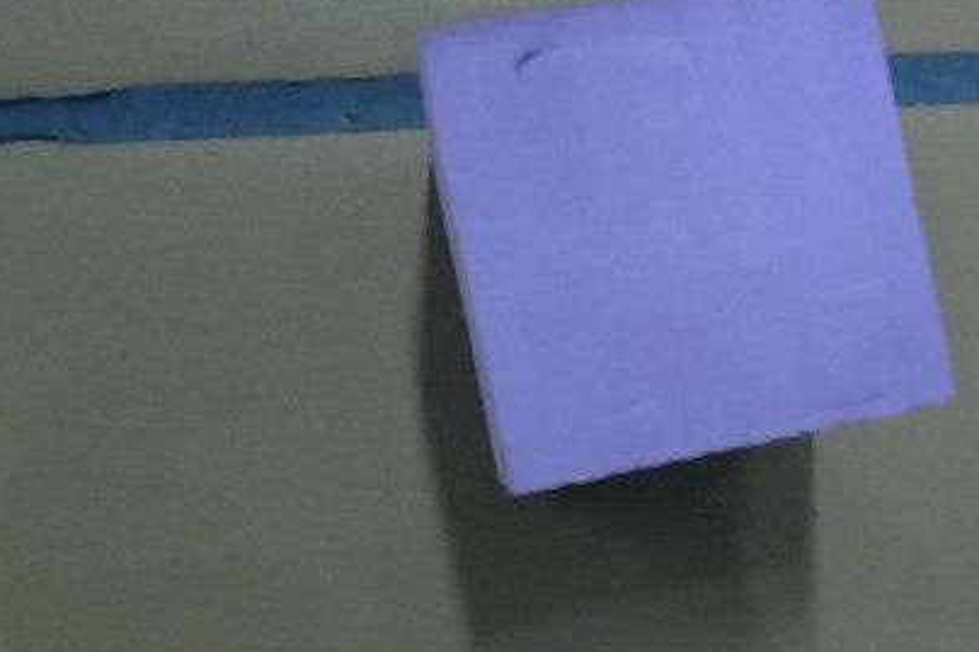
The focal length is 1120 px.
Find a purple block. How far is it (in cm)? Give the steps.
Location: (682, 221)
Endpoints: (458, 267), (908, 172)
Apparent size = √((908 - 458)² + (267 - 172)²) = 460 px
Real size ≈ 6.0 cm
Distance from the camera = focal length × real size / apparent size = 1120 × 6.0 / 460 = 14.6 cm
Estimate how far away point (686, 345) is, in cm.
14.3
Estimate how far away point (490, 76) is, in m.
0.143
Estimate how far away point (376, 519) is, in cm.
19.7
